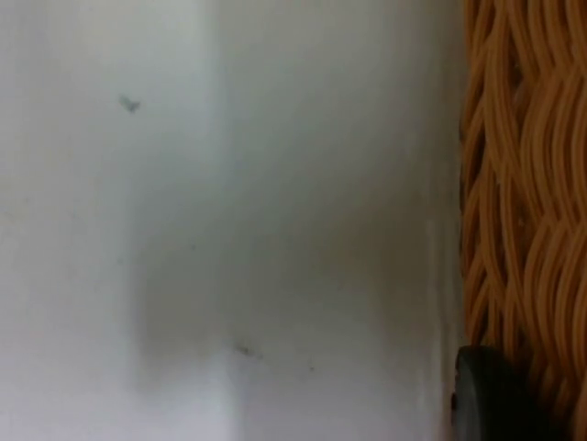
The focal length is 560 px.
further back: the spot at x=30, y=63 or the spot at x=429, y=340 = The spot at x=429, y=340.
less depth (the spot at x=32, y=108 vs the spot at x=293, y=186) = The spot at x=32, y=108.
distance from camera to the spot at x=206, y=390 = 13cm.
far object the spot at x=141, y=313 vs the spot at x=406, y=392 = The spot at x=406, y=392.
